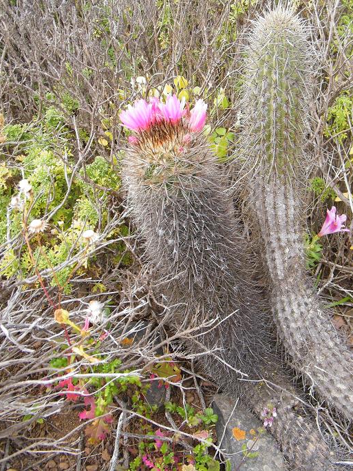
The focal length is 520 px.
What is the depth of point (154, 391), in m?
0.671
